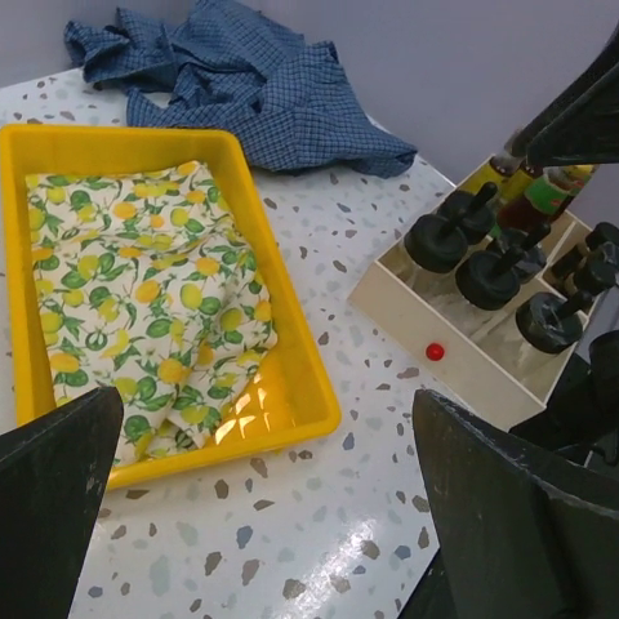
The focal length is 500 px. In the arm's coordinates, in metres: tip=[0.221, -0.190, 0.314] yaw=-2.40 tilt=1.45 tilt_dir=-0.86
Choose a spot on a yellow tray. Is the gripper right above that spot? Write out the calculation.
Yellow tray: at (298, 410)
Spot straight below the gripper: (171, 559)
Gap right in the picture ≈ 0.100 m
Gap up in the picture ≈ 0.132 m
Picture right, in the arm's axes = (cos(yaw), sin(yaw)) = (cos(-2.40), sin(-2.40)) = (-0.737, -0.675)
Picture up, in the arm's axes = (-sin(yaw), cos(yaw)) = (0.675, -0.737)
Move = gap right × picture right + gap up × picture up = 0.100 × (-0.737, -0.675) + 0.132 × (0.675, -0.737) = (0.015, -0.165) m
Target = tip + move = (0.221, -0.190) + (0.015, -0.165) = (0.236, -0.355) m
Distance to move = √(0.015² + (-0.165)²) = 0.166 m
Lined up (within 0.02 m)? 0.166 ≥ 0.02, so no
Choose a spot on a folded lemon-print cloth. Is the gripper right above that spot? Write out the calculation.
Folded lemon-print cloth: at (145, 297)
Spot straight below the gripper: (171, 559)
Gap right in the picture ≈ -0.055 m
Gap up in the picture ≈ 0.202 m
Picture right, in the arm's axes = (cos(yaw), sin(yaw)) = (cos(-2.40), sin(-2.40)) = (-0.737, -0.675)
Picture up, in the arm's axes = (-sin(yaw), cos(yaw)) = (0.675, -0.737)
Move = gap right × picture right + gap up × picture up = -0.055 × (-0.737, -0.675) + 0.202 × (0.675, -0.737) = (0.177, -0.112) m
Target = tip + move = (0.221, -0.190) + (0.177, -0.112) = (0.398, -0.302) m
Distance to move = √(0.177² + (-0.112)²) = 0.209 m
Lined up (within 0.02 m)? 0.209 ≥ 0.02, so no
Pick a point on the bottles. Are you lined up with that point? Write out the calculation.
Bottles: at (491, 276)
Spot straight below the gripper: (171, 559)
Gap right in the picture ≈ 0.275 m
Gap up in the picture ≈ 0.256 m
Picture right, in the arm's axes = (cos(yaw), sin(yaw)) = (cos(-2.40), sin(-2.40)) = (-0.737, -0.675)
Picture up, in the arm's axes = (-sin(yaw), cos(yaw)) = (0.675, -0.737)
Move = gap right × picture right + gap up × picture up = 0.275 × (-0.737, -0.675) + 0.256 × (0.675, -0.737) = (-0.030, -0.374) m
Target = tip + move = (0.221, -0.190) + (-0.030, -0.374) = (0.191, -0.564) m
Distance to move = √((-0.030)² + (-0.374)²) = 0.375 m
Lined up (within 0.02 m)? 0.375 ≥ 0.02, so no
